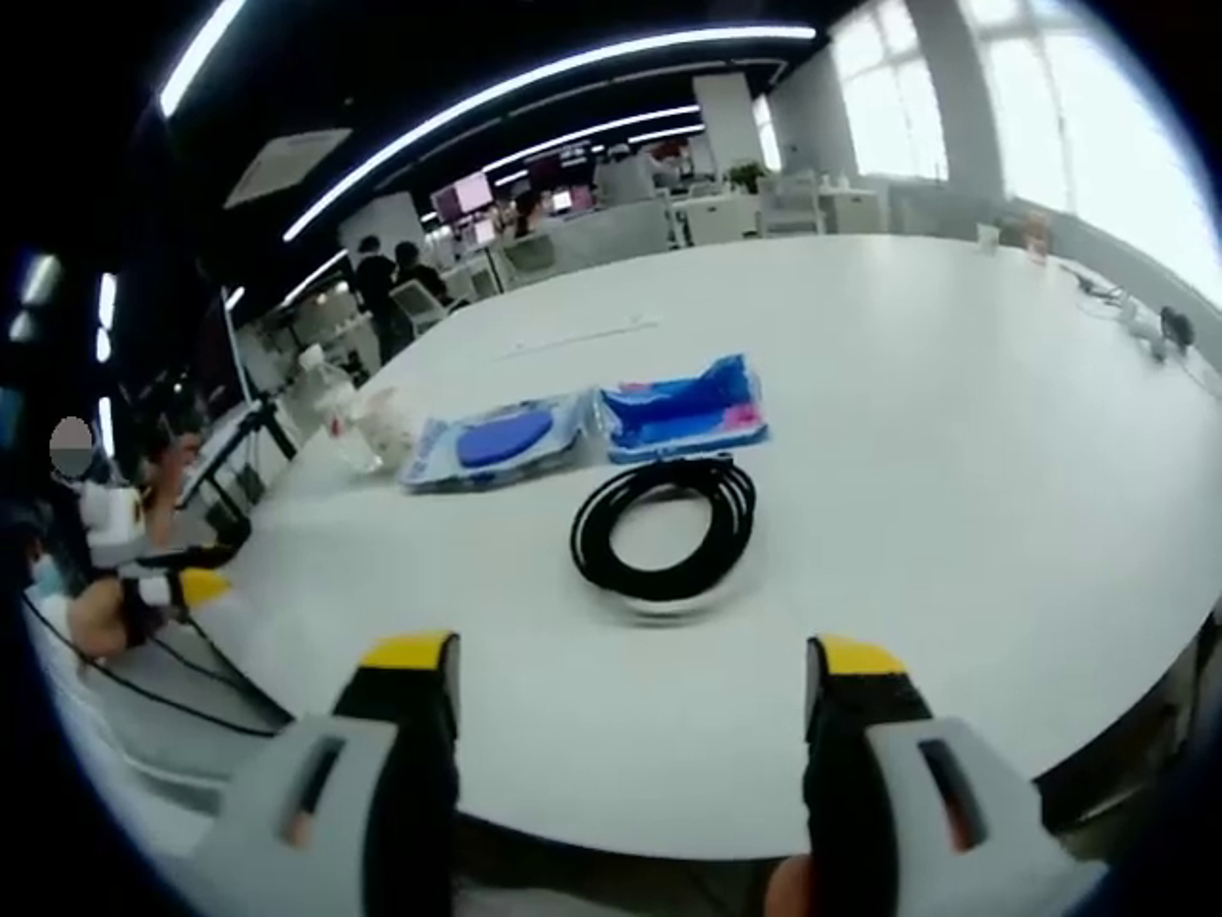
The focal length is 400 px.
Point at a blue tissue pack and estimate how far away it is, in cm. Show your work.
Pixel: (669, 419)
Endpoints: (603, 428), (758, 396)
Size in the image = sqrt((758 - 603)**2 + (428 - 396)**2) = 158 px
Physical size ~ 13.5 cm
Depth = focal length * physical size / size in the image = 400 * 13.5 / 158 = 34.2 cm
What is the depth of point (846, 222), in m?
2.30
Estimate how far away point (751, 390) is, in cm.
32.5
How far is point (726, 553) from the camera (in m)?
0.22
